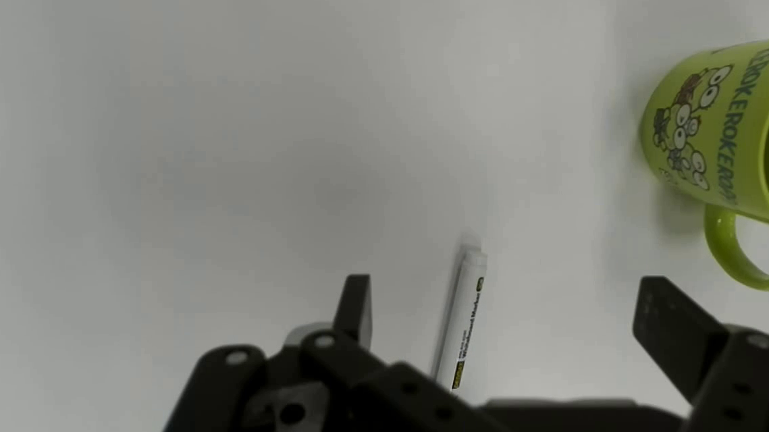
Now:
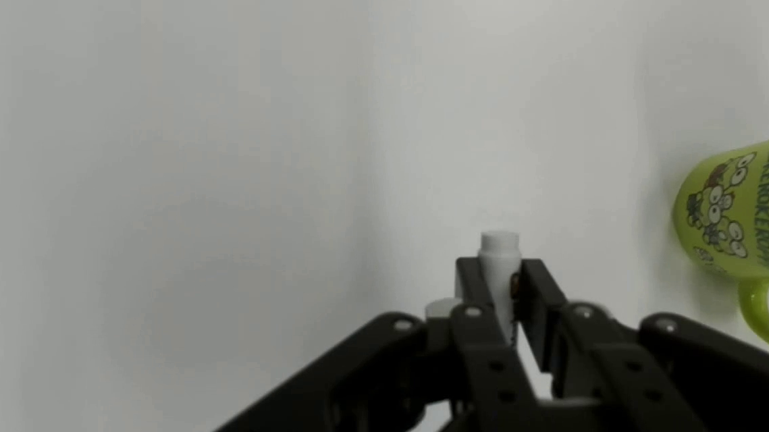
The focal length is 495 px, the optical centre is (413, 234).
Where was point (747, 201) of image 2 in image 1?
[713, 131]
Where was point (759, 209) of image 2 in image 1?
[724, 144]
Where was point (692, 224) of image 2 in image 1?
[657, 144]
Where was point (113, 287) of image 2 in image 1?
[39, 252]
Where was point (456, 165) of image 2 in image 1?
[387, 90]
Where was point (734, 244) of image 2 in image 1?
[696, 175]
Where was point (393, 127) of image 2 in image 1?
[309, 50]
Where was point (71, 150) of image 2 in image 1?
out of view
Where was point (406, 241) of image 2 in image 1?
[340, 182]
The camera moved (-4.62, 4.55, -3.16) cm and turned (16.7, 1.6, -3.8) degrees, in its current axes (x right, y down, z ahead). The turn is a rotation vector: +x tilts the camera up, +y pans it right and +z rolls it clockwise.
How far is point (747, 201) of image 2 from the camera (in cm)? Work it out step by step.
Match in image 1: (713, 131)
Lens distortion: small
With the camera's turn undone = (713, 131) rotated by (-16.7, -1.6, 3.8) degrees = (692, 296)
Parallax in y = 296 - 201 = 95 px
Pixels from centre = 296 - 234 = 62 px
Depth = (focal length * move down - pixels from centre * move ahead) / parallax = (495 * 4.55 - 62 * (-3.16)) / 95 = (2252.25 - (-195.92)) / 95 = 2448.17 / 95 = 25.8 cm
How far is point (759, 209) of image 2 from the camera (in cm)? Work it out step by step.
Match in image 1: (724, 144)
Lens distortion: small
With the camera's turn undone = (724, 144) rotated by (-16.7, -1.6, 3.8) degrees = (704, 310)
Parallax in y = 310 - 209 = 101 px
Pixels from centre = 310 - 234 = 76 px
Depth = (focal length * move down - pixels from centre * move ahead) / parallax = (495 * 4.55 - 76 * (-3.16)) / 101 = (2252.25 - (-240.16)) / 101 = 2492.41 / 101 = 24.7 cm
